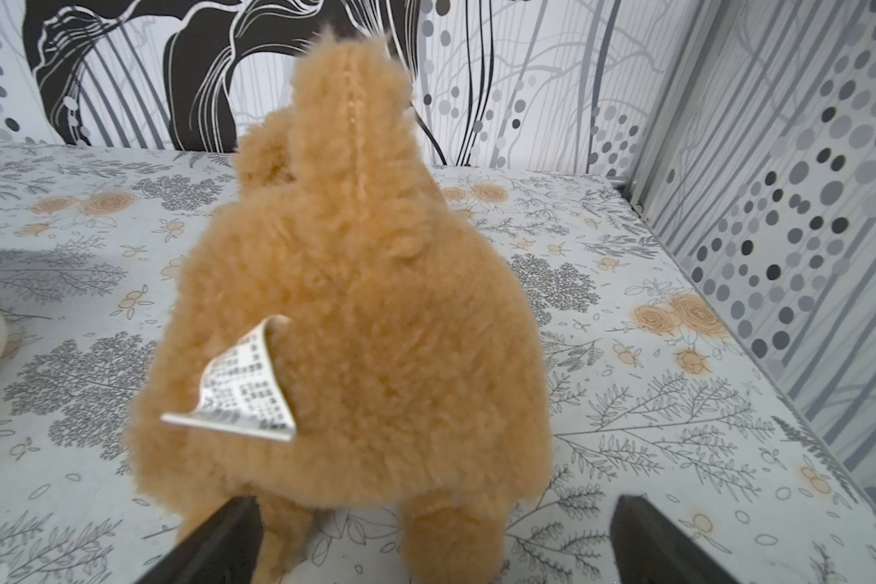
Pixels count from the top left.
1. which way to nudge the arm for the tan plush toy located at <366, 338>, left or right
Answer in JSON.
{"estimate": "left"}
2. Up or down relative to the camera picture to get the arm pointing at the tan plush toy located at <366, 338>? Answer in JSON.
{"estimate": "up"}
